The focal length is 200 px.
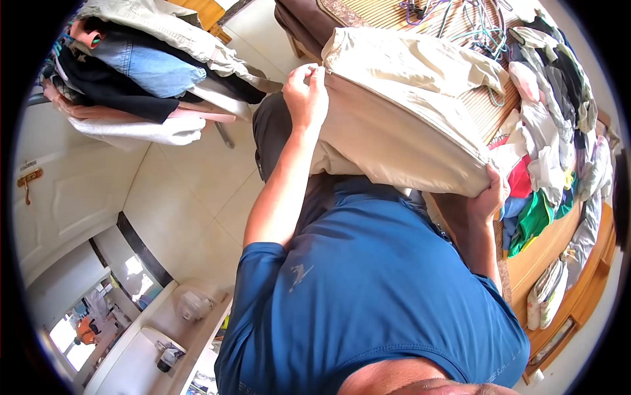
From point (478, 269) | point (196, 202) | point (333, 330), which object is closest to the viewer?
point (333, 330)

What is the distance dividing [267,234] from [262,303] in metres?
0.136

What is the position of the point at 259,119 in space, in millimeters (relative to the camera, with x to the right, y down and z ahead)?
(-156, -204, 470)

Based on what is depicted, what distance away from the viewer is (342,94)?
0.366 meters

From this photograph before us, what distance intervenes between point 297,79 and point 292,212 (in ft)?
0.784

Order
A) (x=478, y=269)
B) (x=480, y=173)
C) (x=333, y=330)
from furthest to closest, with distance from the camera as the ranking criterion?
(x=478, y=269), (x=480, y=173), (x=333, y=330)

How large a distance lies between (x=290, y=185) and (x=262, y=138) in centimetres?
20.8

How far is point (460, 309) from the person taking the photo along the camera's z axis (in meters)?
0.150

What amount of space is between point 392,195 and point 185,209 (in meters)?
1.093

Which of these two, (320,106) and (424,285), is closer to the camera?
(424,285)

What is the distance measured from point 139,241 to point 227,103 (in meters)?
1.443

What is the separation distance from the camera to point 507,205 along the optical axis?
352 mm

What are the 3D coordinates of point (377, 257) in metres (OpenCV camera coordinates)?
(0.068, 0.069, 0.227)

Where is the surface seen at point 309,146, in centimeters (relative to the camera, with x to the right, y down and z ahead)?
(-2.0, -9.2, 34.2)

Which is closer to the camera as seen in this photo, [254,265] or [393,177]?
[254,265]

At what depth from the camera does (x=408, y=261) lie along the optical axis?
8.42 inches

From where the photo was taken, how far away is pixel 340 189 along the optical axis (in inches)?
17.24

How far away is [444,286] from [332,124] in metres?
0.364

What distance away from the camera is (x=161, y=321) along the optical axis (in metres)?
0.774

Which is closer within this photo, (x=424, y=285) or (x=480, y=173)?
(x=424, y=285)

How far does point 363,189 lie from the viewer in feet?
1.441

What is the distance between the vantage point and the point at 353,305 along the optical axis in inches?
6.91

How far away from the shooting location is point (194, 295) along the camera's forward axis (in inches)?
38.26
